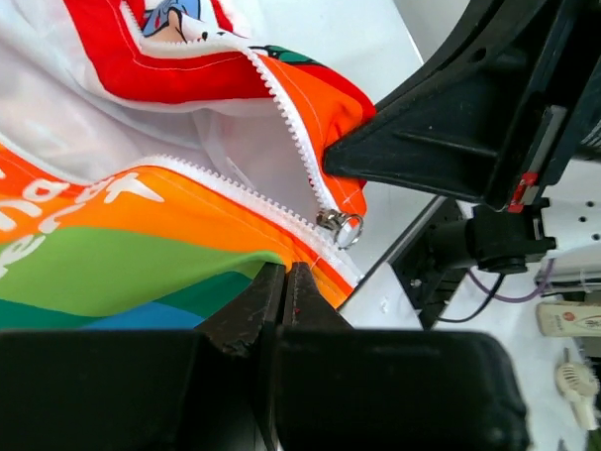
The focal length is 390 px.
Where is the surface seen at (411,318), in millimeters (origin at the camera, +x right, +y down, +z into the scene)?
(139, 117, 485)

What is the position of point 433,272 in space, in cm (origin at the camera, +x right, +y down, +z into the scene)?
(18.0, 6.3, 52.6)

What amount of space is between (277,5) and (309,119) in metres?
0.352

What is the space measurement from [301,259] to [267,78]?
0.268 feet

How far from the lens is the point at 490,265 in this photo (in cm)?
45.5

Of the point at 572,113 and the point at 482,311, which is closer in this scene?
the point at 572,113

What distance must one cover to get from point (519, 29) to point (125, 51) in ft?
0.802

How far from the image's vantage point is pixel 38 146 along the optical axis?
26.5 cm

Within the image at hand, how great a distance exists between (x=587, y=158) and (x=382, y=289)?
0.293 m

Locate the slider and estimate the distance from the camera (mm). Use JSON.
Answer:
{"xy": [339, 224], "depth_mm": 193}

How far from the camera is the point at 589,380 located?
693 millimetres

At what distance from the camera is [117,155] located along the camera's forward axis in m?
0.295

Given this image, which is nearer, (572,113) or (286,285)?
(286,285)

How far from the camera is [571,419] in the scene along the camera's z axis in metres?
0.731

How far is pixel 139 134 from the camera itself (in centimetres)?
30.7

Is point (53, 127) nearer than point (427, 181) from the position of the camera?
No

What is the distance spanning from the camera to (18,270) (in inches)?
5.34

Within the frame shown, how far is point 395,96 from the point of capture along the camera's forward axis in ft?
0.596
